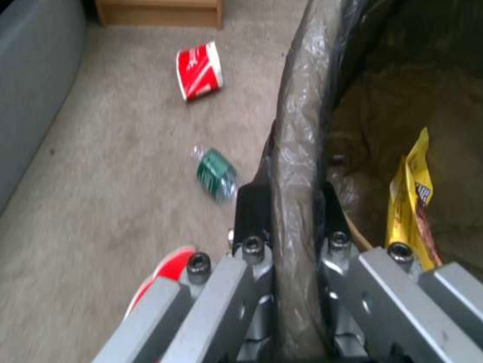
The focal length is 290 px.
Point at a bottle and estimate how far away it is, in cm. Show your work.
Pixel: (215, 173)
Opposite edges: (198, 180), (231, 163)
Size in the image = √((231 - 198)² + (180 - 163)²) = 37 px
True size ≈ 6.9 cm
Depth = focal length × true size / size in the image = 290 × 6.9 / 37 = 54.1 cm
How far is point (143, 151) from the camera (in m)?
0.626
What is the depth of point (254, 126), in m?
0.688
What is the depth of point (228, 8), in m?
1.021
